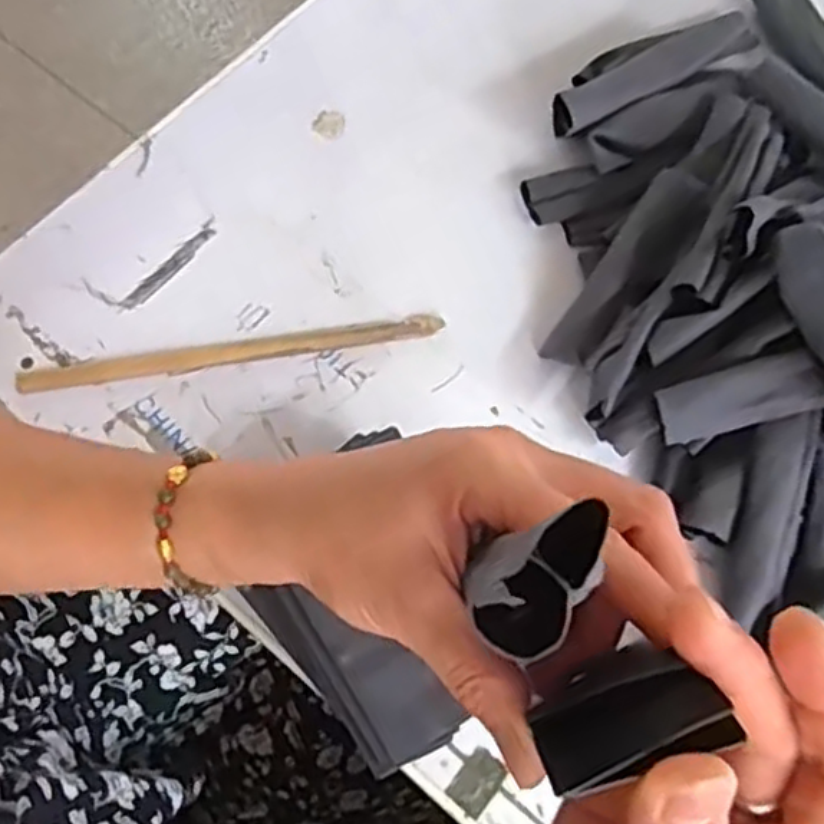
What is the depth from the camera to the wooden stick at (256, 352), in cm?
57.0
